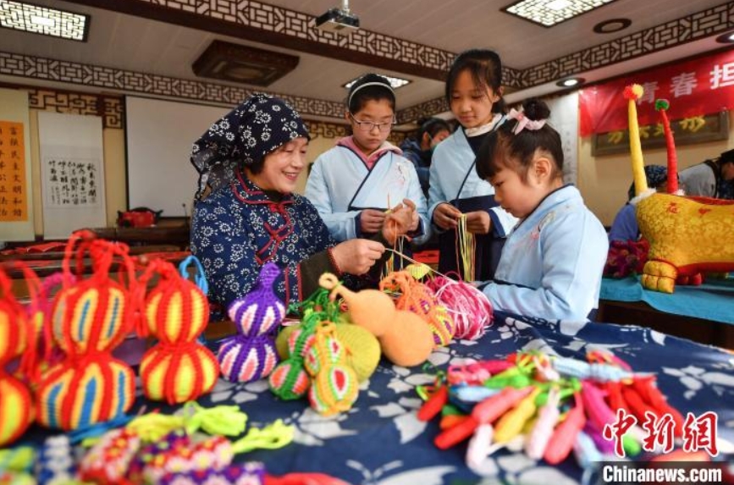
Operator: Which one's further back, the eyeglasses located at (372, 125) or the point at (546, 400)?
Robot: eyeglasses located at (372, 125)
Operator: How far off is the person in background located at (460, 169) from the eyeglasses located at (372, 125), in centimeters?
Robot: 30.3
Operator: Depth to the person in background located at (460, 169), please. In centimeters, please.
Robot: 157.7
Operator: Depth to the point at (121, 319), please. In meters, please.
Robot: 0.640
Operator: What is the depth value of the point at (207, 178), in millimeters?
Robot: 1225
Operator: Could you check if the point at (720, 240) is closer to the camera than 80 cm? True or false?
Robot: False.
